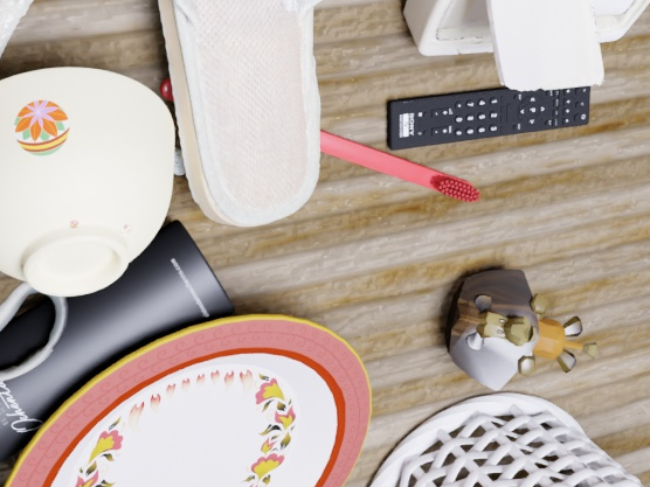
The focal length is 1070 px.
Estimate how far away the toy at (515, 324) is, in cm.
68.0
